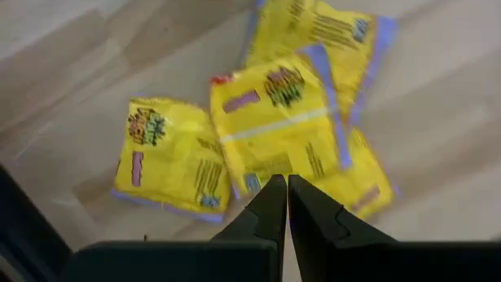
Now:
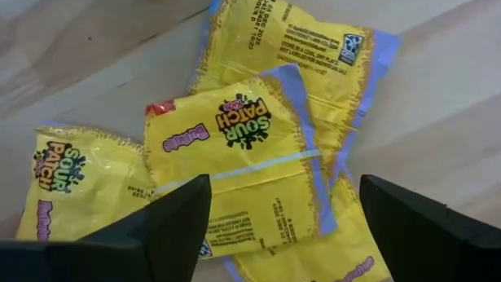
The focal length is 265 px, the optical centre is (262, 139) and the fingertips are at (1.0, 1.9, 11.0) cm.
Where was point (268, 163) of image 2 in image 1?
[302, 116]
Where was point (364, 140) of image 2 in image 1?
[371, 98]
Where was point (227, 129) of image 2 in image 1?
[272, 93]
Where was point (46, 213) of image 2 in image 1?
[138, 161]
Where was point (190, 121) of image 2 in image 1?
[244, 88]
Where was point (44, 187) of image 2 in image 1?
[137, 141]
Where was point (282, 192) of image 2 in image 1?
[312, 138]
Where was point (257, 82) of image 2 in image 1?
[293, 58]
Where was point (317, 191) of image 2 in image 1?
[338, 136]
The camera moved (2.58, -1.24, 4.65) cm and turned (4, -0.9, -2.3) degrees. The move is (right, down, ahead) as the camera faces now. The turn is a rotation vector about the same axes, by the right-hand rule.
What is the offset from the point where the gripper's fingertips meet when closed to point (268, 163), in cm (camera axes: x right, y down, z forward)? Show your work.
Same point in image 1: (302, 116)
Lens distortion: small
Without the rotation = (302, 116) rotated by (-4, 0.9, 2.3) degrees = (307, 136)
Disparity in x = 307 − 268 = 39 px
Pixels from centre = 307 − 262 = 45 px
Depth = (focal length × move right − pixels from centre × move ahead) / disparity = (265 × 2.58 − 45 × 4.65) / 39 = (683.7 − 209.25) / 39 = 474.45 / 39 = 12.2 cm
Right of the camera = (x − centre x) × depth / focal length = (268 − 262) × 12.2 / 265 = 0.3 cm
Down from the camera = (y − centre y) × depth / focal length = (163 − 139) × 12.2 / 265 = 1.1 cm
From the fingertips = (right, down, depth) − fingertips = (0.3, 1.1, 12.2) − (1.0, 1.9, 11.0) = (-0.7, -0.8, 1.2) cm
Is that point where the fingertips would close? maybe
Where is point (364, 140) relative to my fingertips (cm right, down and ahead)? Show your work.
Same point in image 1: (371, 98)
Lens distortion: small
Without the rotation = (371, 98) rotated by (-4, 0.9, 2.3) degrees = (376, 121)
Disparity in y = 121 − 140 = -19 px
Pixels from centre = 121 − 139 = -18 px
Depth = (focal length × move down − pixels from centre × move ahead) / disparity = (265 × (-1.24) − (-18) × 4.65) / (-19) = (-328.6 − (-83.7)) / (-19) = -244.9 / (-19) = 12.9 cm
Right of the camera = (x − centre x) × depth / focal length = (364 − 262) × 12.9 / 265 = 5.0 cm
Down from the camera = (y − centre y) × depth / focal length = (140 − 139) × 12.9 / 265 = 0.0 cm
From the fingertips = (right, down, depth) − fingertips = (5.0, 0.0, 12.9) − (1.0, 1.9, 11.0) = (4.0, -1.9, 1.9) cm
Is that point where the fingertips would close? no
